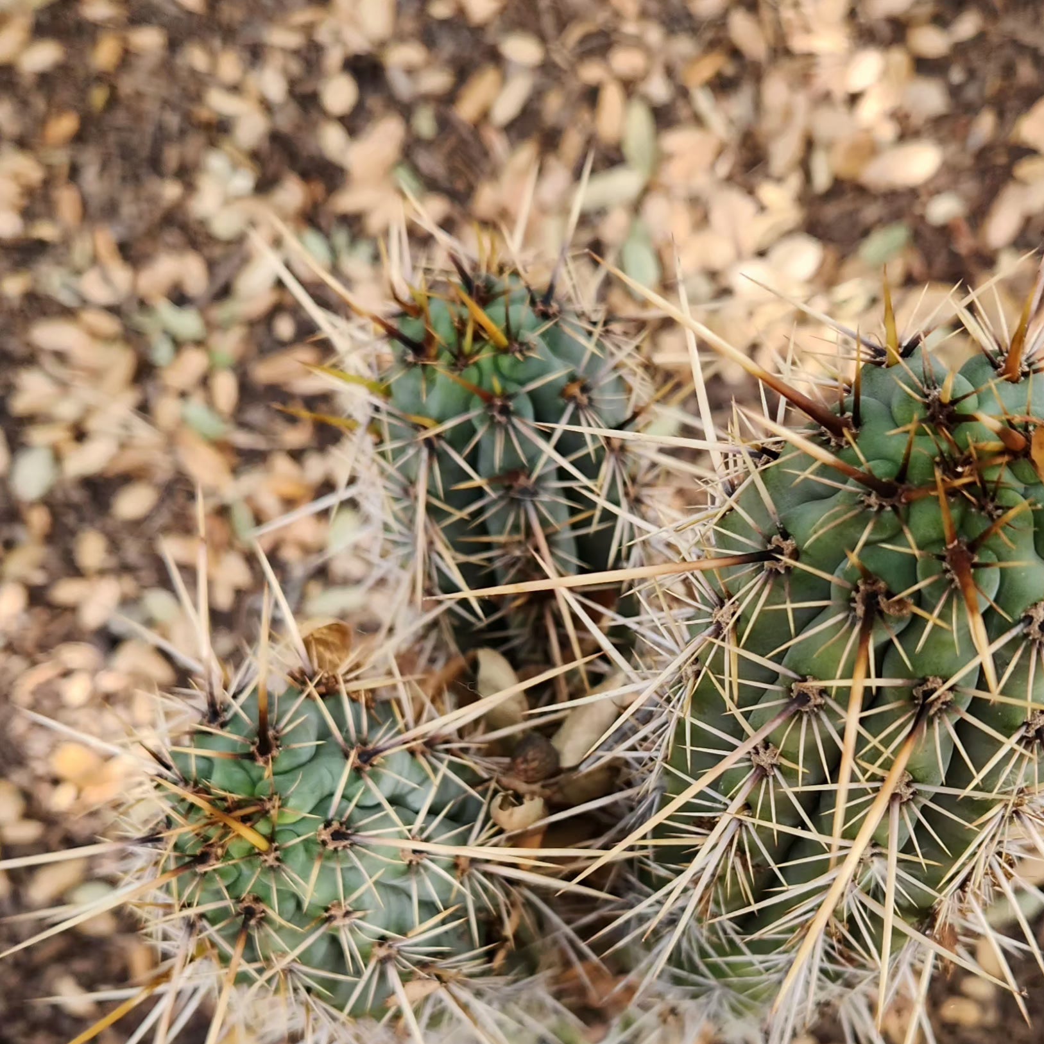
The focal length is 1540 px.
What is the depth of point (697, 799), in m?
0.333
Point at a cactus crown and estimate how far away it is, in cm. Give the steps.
Position in the image: (510, 455)
Edge pixels: (487, 267), (548, 661)
Size in the image = sqrt((548 - 487)**2 + (661 - 267)**2) = 399 px
True size ~ 10.0 cm
Depth = focal length * true size / size in the image = 1540 * 10.0 / 399 = 38.6 cm
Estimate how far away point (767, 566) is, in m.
0.289
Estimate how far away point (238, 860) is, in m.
0.332
